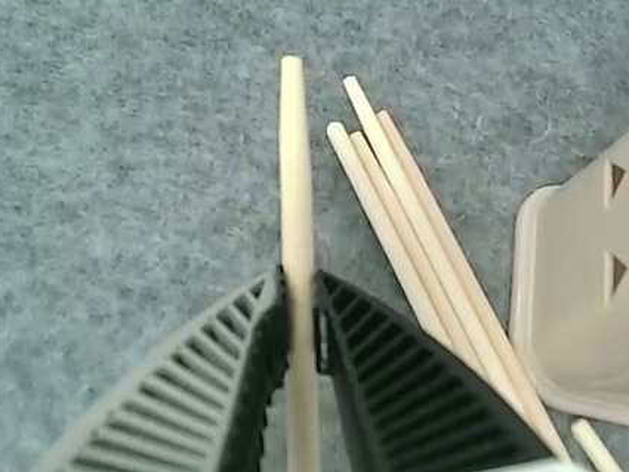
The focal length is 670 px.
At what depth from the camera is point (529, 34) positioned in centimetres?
23.3

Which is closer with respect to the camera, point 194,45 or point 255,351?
point 255,351

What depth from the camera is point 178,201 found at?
18.2 cm

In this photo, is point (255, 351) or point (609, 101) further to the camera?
point (609, 101)

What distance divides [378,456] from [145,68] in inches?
5.68

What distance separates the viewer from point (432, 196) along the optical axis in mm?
199

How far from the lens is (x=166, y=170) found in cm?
18.4

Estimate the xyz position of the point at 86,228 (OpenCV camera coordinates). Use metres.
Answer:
(-0.057, -0.002, 0.174)

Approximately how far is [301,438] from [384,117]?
0.338ft

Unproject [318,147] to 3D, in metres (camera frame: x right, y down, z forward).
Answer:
(0.001, -0.026, 0.198)

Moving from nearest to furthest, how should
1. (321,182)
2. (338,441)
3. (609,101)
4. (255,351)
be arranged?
(255,351)
(338,441)
(321,182)
(609,101)

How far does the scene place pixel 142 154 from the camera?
0.185m

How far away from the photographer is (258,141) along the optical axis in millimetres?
194

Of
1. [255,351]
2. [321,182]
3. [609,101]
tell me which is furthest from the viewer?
[609,101]

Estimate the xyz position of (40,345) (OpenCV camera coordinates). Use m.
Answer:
(-0.062, 0.025, 0.161)

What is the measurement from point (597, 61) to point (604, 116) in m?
0.024

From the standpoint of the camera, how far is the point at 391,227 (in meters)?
0.188

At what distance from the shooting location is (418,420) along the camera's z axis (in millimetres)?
91

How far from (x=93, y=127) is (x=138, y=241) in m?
0.035

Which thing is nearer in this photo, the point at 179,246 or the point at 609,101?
the point at 179,246

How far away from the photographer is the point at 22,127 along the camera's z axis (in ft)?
0.594

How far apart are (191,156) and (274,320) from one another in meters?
0.082

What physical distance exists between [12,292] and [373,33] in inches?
5.20
